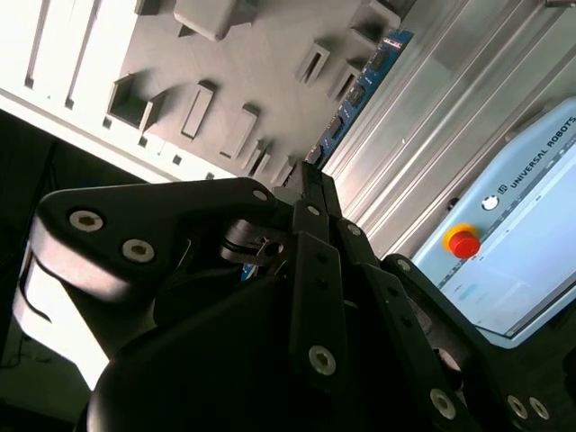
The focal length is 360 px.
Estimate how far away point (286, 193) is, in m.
0.14
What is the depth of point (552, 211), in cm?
38.3
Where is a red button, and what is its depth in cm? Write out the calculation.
Position in the image: (464, 243)
Edge pixels: (454, 235), (475, 255)
Apparent span = √((475 - 454)² + (255 - 235)²) = 29 px
Real span ≈ 3.0 cm
Depth = focal length · real span / apparent span = 360 · 3.0 / 29 = 37.2 cm
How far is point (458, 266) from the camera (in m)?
0.41
